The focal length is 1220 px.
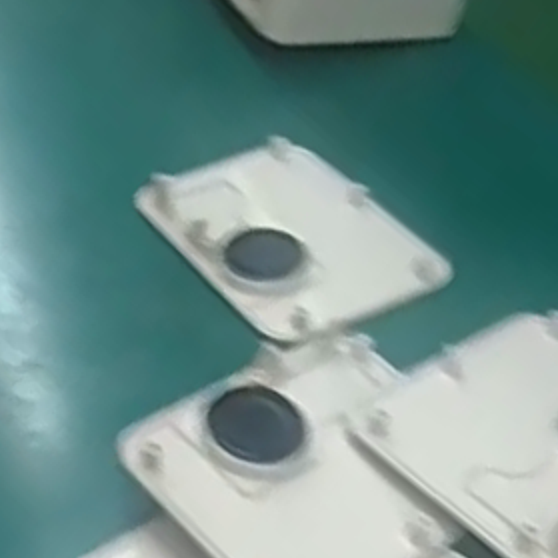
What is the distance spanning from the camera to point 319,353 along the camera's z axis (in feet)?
1.626

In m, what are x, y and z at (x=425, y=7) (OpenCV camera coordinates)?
(0.083, -0.156, 0.721)

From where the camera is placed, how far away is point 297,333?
522 millimetres

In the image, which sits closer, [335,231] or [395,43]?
[335,231]

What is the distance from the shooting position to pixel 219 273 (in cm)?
55.0

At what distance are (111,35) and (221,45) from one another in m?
0.094

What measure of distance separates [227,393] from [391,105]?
1.124 ft

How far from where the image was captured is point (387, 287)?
55.3 centimetres

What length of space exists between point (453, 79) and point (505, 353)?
28.1 cm

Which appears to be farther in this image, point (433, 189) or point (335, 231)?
point (433, 189)

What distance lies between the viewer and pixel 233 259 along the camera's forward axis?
1.817ft

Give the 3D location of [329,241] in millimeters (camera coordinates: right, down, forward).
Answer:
(23, -18, 582)

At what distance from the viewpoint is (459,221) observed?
76.6cm

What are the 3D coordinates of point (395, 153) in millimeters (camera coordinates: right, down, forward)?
(70, -77, 763)

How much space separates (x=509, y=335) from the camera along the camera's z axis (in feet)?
1.697

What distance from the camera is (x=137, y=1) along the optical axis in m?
0.954

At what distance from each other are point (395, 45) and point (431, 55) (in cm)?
2.2

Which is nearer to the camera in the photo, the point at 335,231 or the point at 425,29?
the point at 335,231

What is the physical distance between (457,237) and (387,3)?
151 mm

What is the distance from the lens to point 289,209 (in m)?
0.598

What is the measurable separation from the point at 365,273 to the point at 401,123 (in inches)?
8.73
